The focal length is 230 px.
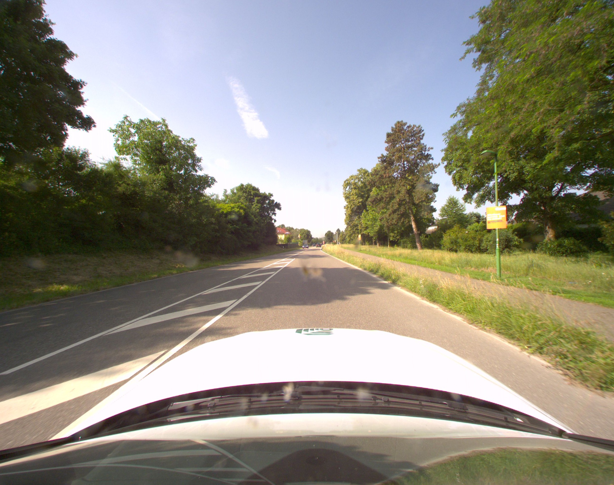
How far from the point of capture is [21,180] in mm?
11422

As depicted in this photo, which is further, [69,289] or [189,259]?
[189,259]

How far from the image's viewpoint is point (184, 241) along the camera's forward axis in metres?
21.3

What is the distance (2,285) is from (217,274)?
24.3ft

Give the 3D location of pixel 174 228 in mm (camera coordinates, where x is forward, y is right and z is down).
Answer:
(19849, -11827, -1045)

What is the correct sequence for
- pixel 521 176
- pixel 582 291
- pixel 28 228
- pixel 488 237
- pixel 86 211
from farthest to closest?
pixel 488 237 > pixel 521 176 > pixel 86 211 > pixel 28 228 > pixel 582 291

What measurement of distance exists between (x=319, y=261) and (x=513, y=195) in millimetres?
21433

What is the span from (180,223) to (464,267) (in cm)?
2190

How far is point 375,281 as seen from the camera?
903 centimetres

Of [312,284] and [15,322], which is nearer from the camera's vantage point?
[15,322]

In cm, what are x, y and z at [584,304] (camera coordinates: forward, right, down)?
(539, 641, 146)

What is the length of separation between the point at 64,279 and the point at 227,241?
17.3 meters

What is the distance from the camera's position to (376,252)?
98.3ft

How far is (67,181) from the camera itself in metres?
14.0

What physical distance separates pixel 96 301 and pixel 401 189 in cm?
2826

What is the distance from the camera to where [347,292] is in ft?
23.5

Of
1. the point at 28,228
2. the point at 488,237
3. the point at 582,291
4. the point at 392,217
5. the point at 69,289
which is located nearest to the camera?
the point at 582,291

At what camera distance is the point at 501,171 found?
8287 mm

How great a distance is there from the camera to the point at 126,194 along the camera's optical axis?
16912mm

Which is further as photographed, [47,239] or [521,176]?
[521,176]

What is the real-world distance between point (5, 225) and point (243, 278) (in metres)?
10.9

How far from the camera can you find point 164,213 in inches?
781

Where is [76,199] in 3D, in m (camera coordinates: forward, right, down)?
(13.06, -13.33, -2.32)
